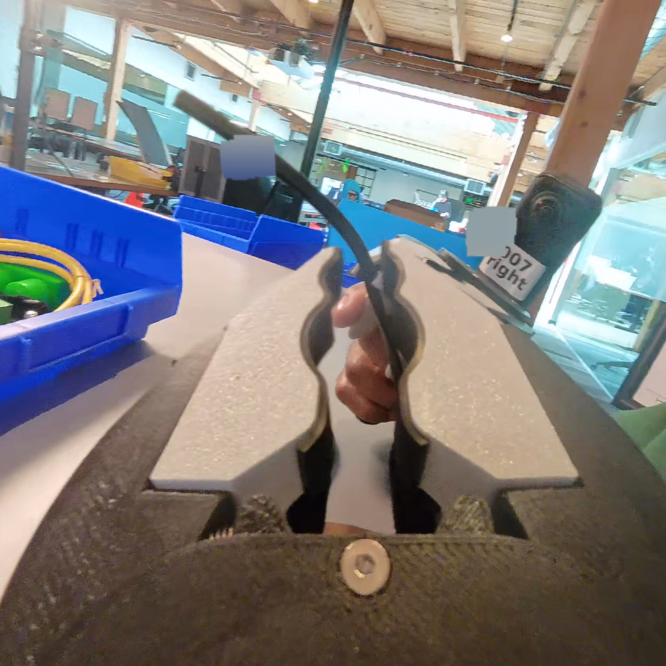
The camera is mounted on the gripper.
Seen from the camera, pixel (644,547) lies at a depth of 6 cm.
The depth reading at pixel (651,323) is 409 cm.
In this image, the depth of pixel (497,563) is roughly 5 cm.
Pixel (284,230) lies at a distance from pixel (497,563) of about 86 cm.
